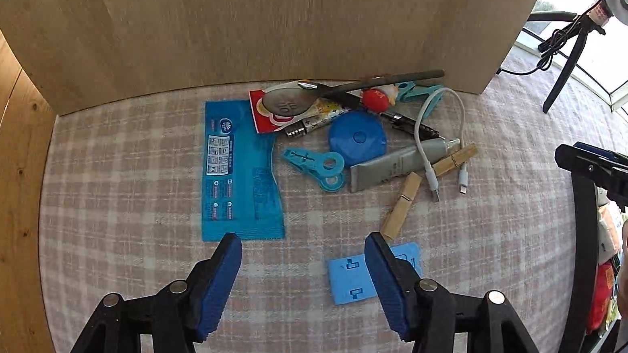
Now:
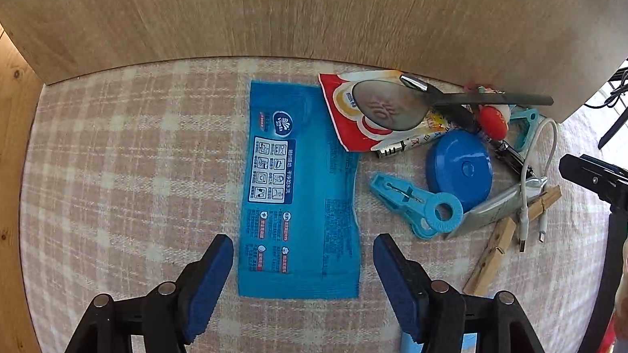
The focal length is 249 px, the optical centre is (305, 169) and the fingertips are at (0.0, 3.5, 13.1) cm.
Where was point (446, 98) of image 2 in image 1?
[332, 89]
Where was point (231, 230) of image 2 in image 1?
[197, 196]
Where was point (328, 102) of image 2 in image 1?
[253, 107]
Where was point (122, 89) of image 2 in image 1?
[122, 115]
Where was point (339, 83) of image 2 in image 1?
[262, 95]
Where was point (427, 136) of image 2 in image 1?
[325, 119]
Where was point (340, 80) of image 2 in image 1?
[263, 93]
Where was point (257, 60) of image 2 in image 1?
[210, 87]
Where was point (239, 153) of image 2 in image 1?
[200, 147]
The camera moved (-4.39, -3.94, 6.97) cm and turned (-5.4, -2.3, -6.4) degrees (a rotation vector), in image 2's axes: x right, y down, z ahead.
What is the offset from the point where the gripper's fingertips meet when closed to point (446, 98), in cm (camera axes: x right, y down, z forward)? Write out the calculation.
Same point in image 1: (332, 89)
Lens distortion: too large to triangulate
Depth: about 13.6 cm
Right of the camera: about 9.0 cm
Down from the camera: about -4.5 cm
From the fingertips = (right, down, depth) - fingertips = (9.0, -4.5, 13.6) - (0.0, 3.5, 13.1) = (9.0, -8.0, 0.5) cm
Would the fingertips close on that exact spot? no
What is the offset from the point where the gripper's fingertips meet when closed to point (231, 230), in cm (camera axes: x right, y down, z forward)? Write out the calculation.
Same point in image 1: (197, 196)
Lens distortion: small
Corrected for the turn = (197, 196) rotated by (5.4, 2.3, 6.4) degrees = (208, 161)
Parallax in y = 161 - 230 = -69 px
Pixels from centre = 161 - 169 = -8 px
Depth = (focal length * move down - pixels from centre * move ahead) / parallax = (249 * (-3.94) - (-8) * 6.97) / (-69) = (-981.06 - (-55.76)) / (-69) = -925.3 / (-69) = 13.4 cm
Right of the camera: about -4.2 cm
Down from the camera: about 3.5 cm
From the fingertips = (right, down, depth) - fingertips = (-4.2, 3.5, 13.4) - (0.0, 3.5, 13.1) = (-4.2, 0.0, 0.3) cm
Would the fingertips close on that exact spot? maybe
